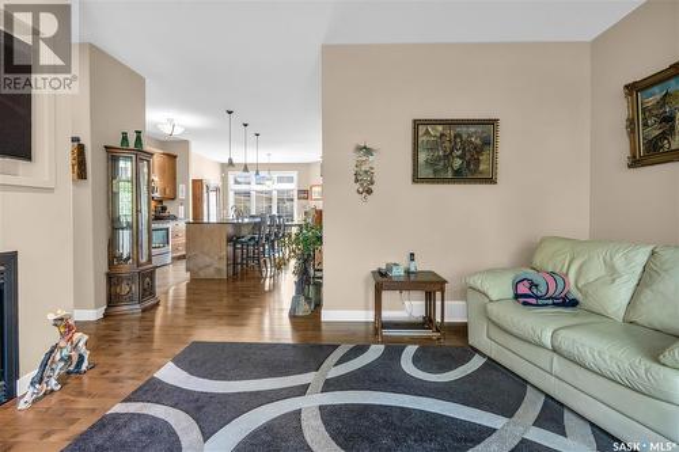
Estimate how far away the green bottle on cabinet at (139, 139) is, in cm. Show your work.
Endpoints: (138, 130), (138, 149)
Real size ≈ 23.0 cm
Apparent size = 149 - 130 = 19 px
Focal length ≈ 330 px
Distance = focal length × real size / apparent size = 330 × 23.0 / 19 = 399.5 cm
